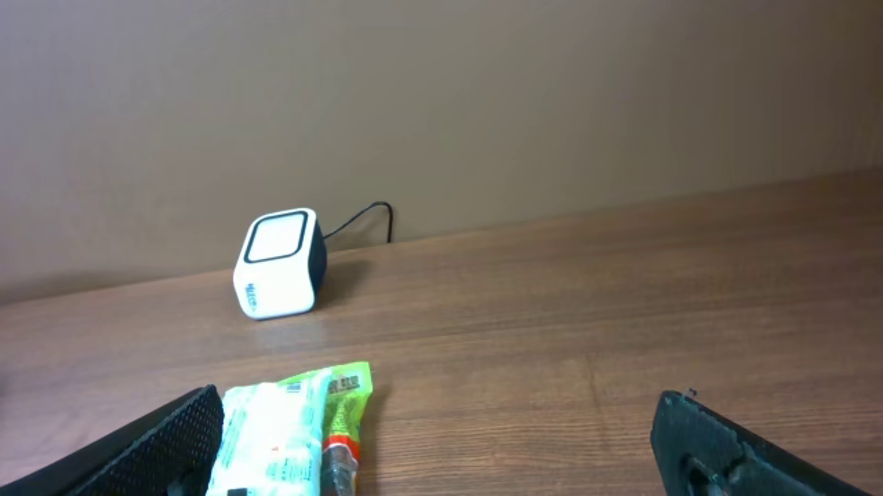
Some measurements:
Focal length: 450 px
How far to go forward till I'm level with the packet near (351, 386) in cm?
20 centimeters
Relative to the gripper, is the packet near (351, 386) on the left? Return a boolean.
True
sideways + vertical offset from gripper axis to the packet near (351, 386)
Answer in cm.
7 centimeters left, 17 centimeters down
